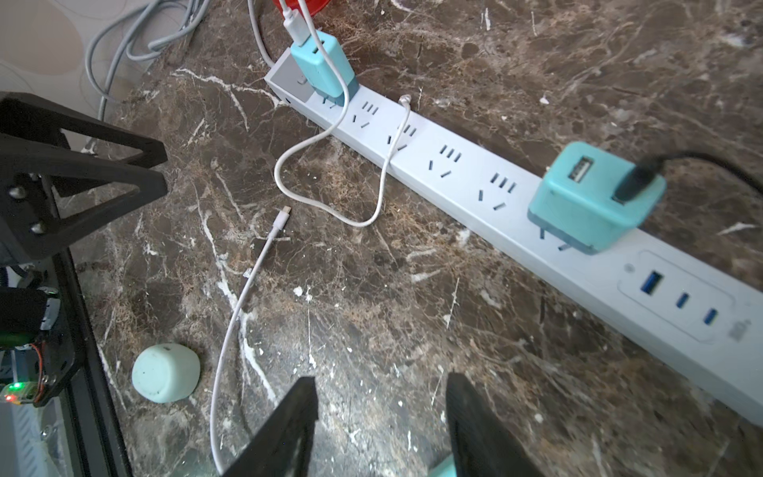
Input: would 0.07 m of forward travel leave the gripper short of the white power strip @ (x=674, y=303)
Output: no
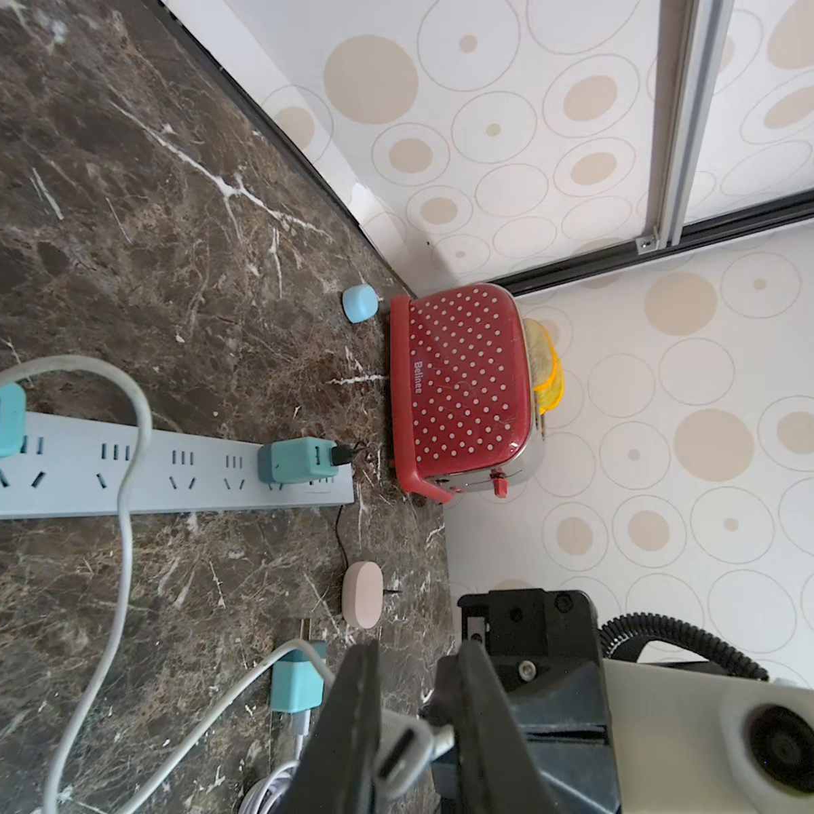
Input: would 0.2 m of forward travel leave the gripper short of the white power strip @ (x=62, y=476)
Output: no
